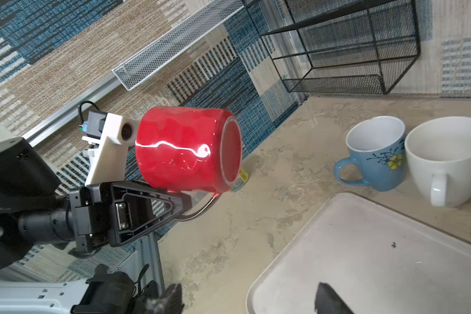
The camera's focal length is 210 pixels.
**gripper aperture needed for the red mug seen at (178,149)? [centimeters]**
11 cm

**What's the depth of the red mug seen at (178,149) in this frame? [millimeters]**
205 mm

